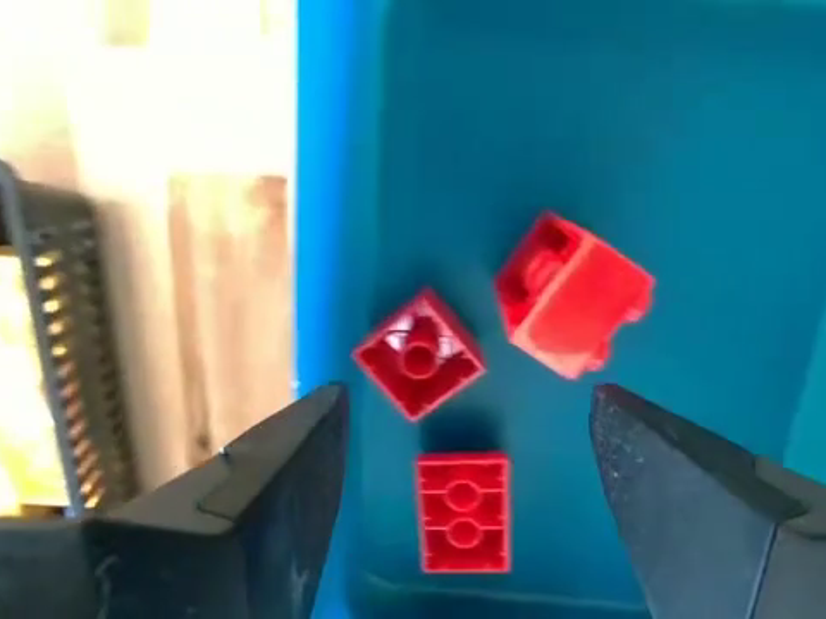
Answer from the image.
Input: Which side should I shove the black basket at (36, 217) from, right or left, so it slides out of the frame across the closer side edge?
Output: Right
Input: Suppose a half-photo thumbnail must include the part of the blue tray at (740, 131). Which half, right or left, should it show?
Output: Right
